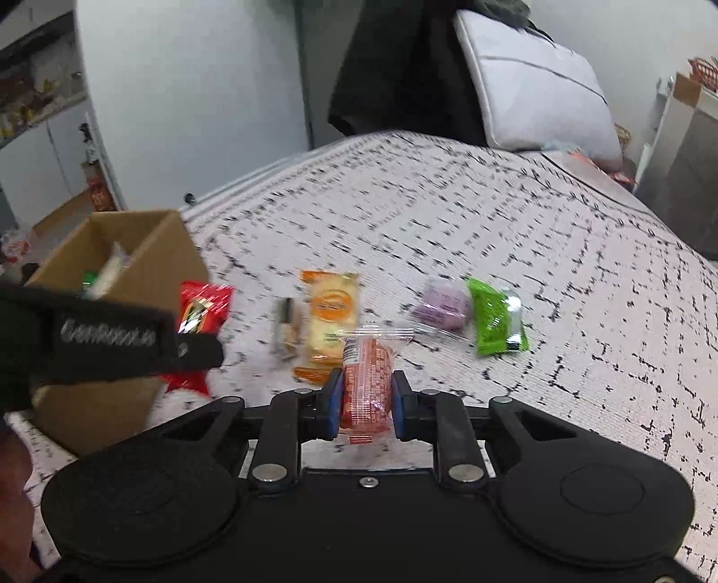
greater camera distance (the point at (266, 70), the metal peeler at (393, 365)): Not in the image.
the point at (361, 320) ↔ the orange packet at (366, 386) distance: 133 mm.
